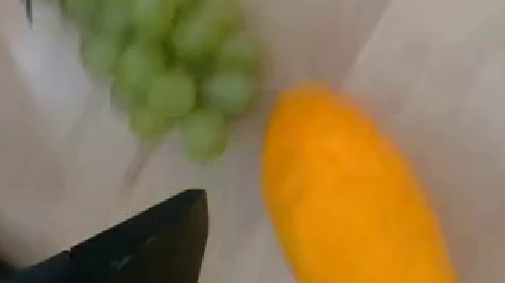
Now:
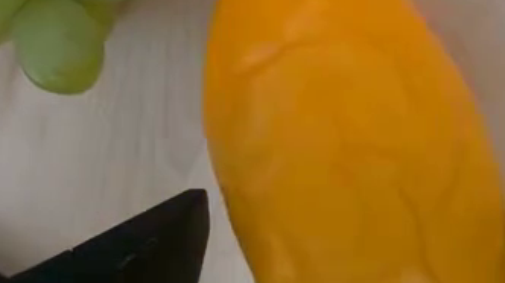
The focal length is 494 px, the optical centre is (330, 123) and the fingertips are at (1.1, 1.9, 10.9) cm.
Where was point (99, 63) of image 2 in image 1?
[221, 147]
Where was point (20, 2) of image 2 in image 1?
[187, 110]
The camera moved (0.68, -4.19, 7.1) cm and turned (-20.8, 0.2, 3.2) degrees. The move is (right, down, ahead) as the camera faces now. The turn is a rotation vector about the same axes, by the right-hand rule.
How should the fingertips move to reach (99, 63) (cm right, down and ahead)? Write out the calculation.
Same point in image 1: (221, 147)
Lens distortion: small
Without the rotation = (221, 147) rotated by (20.8, -0.2, -3.2) degrees = (210, -31)
Parallax in x = 210 - 99 = 111 px
Pixels from centre = 210 - 330 = -120 px
Depth = (focal length * move right - pixels from centre * move ahead) / parallax = (494 * 0.68 - (-120) * 7.1) / 111 = (335.92 - (-852)) / 111 = 1187.92 / 111 = 10.7 cm
Right of the camera = (x - centre x) * depth / focal length = (99 - 330) * 10.7 / 494 = -5.0 cm
Down from the camera = (y - centre y) * depth / focal length = (63 - 123) * 10.7 / 494 = -1.3 cm
Offset = (right, down, depth) - fingertips = (-5.0, -1.3, 10.7) - (1.1, 1.9, 10.9) = (-6.1, -3.2, -0.2) cm
Would closing now pinch that exact spot? no
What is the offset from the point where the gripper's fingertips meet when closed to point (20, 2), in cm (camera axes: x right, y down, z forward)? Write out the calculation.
Same point in image 1: (187, 110)
Lens distortion: small
Without the rotation = (187, 110) rotated by (20.8, -0.2, -3.2) degrees = (168, -71)
Parallax in x = 168 - 20 = 148 px
Pixels from centre = 168 - 330 = -162 px
Depth = (focal length * move right - pixels from centre * move ahead) / parallax = (494 * 0.68 - (-162) * 7.1) / 148 = (335.92 - (-1150.2)) / 148 = 1486.12 / 148 = 10.0 cm
Right of the camera = (x - centre x) * depth / focal length = (20 - 330) * 10.0 / 494 = -6.3 cm
Down from the camera = (y - centre y) * depth / focal length = (2 - 123) * 10.0 / 494 = -2.4 cm
Offset = (right, down, depth) - fingertips = (-6.3, -2.4, 10.0) - (1.1, 1.9, 10.9) = (-7.4, -4.3, -0.9) cm
Would closing now pinch that exact spot? no
